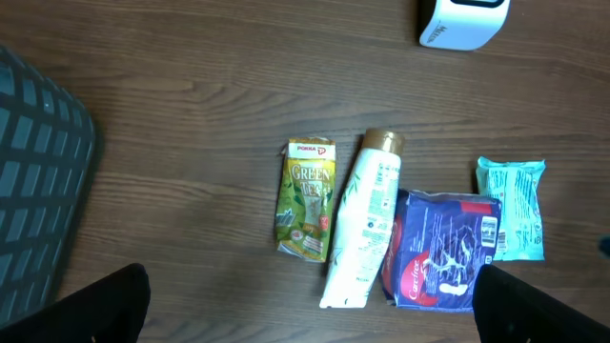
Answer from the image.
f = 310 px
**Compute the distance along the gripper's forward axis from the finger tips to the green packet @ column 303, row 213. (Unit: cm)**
approximately 22.0 cm

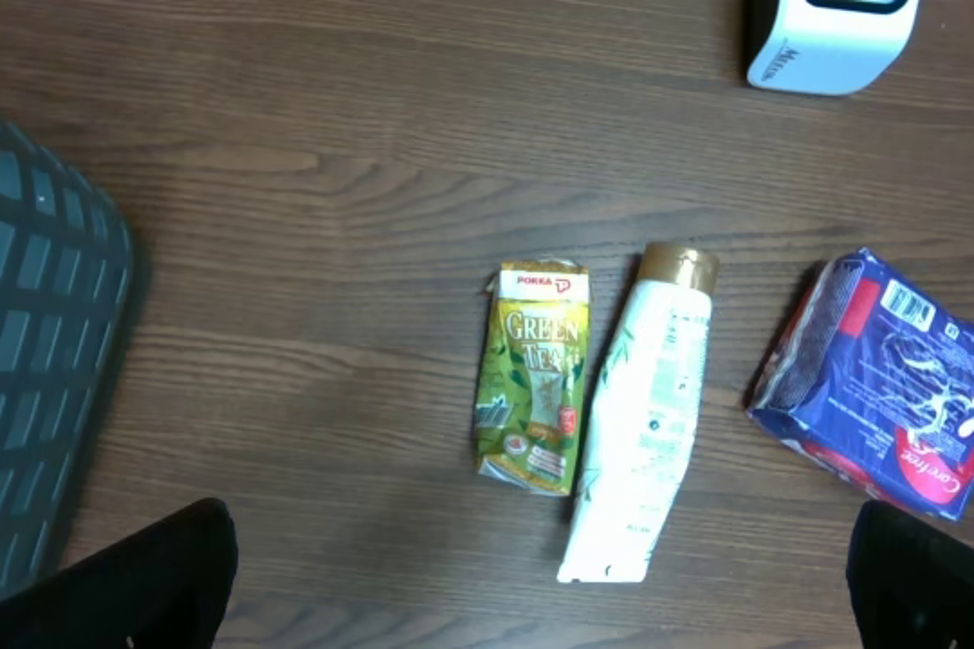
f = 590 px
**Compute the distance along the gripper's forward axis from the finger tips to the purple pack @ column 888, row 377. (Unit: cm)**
approximately 22.5 cm

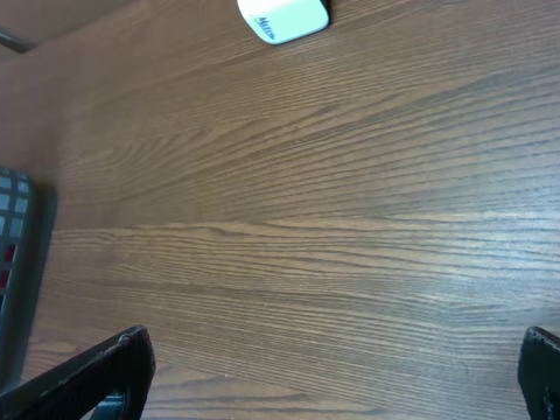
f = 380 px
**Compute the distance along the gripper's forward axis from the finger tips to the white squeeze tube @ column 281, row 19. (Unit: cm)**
approximately 38.3 cm

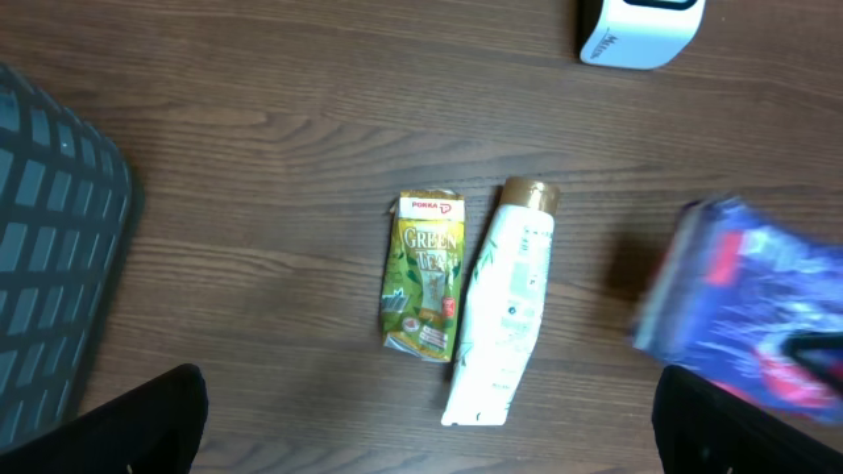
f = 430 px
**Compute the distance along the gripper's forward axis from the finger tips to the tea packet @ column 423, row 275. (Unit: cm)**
approximately 22.1 cm

